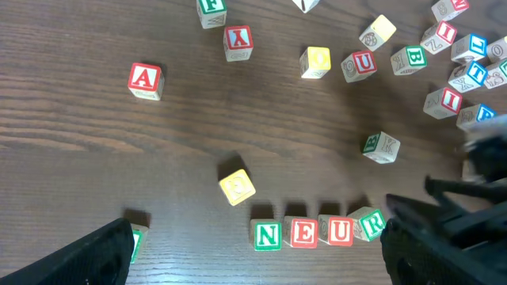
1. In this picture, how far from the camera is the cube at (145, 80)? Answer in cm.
The z-distance from the camera to the cube at (145, 80) is 28 centimetres.
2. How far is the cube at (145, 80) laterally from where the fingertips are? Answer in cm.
The horizontal offset in the image from the tool tip to the cube at (145, 80) is 12 centimetres left.
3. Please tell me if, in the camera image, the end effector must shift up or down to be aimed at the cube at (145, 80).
Judging by the wrist camera, the tool tip reaches alignment with the cube at (145, 80) by moving up.
